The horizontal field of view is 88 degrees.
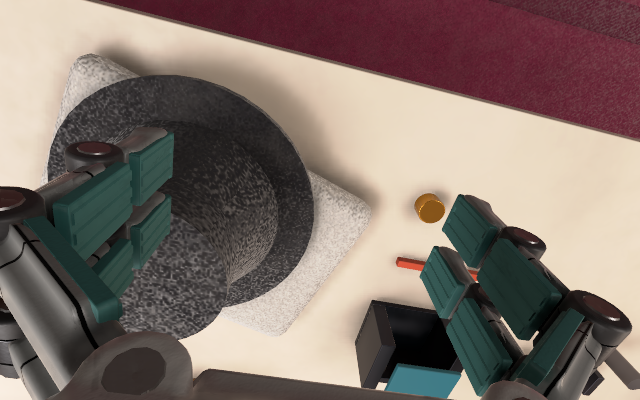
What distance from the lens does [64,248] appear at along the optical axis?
0.211 ft

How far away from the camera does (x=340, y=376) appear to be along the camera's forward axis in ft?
2.432

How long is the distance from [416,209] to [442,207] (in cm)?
3.9

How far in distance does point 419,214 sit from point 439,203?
0.114 feet

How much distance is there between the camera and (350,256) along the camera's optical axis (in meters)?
0.594

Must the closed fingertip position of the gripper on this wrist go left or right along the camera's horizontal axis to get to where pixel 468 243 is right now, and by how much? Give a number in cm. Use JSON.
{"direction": "right", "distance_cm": 6.3}

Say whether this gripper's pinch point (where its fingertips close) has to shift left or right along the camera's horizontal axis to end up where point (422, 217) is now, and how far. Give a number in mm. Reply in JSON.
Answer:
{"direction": "right", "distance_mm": 167}

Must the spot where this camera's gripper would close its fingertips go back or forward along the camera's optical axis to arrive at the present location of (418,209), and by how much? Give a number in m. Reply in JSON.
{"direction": "forward", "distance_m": 0.381}

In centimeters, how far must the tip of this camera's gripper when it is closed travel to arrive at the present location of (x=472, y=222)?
6.6

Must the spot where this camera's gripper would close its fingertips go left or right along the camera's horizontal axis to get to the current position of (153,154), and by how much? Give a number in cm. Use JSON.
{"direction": "left", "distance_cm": 5.3}

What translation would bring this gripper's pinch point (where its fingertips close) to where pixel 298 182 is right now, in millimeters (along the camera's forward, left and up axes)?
(302, 25, 29)

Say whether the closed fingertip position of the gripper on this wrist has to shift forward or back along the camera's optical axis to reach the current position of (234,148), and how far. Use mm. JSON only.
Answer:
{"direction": "forward", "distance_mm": 266}

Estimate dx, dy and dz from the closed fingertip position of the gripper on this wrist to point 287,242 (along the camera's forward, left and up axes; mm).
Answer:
(341, 44, -57)

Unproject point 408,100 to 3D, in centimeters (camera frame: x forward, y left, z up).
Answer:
(47.4, -12.6, 14.1)

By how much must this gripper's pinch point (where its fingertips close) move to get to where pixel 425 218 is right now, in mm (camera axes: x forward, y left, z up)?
(383, -172, -24)

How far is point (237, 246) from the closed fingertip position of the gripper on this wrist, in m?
0.263

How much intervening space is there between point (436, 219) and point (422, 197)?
0.136 feet

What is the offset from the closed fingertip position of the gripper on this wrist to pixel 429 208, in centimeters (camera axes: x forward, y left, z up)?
(37.5, -17.6, -0.8)

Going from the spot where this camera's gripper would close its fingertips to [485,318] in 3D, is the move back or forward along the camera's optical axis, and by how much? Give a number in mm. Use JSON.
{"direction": "back", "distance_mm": 29}

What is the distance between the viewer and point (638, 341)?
0.713m
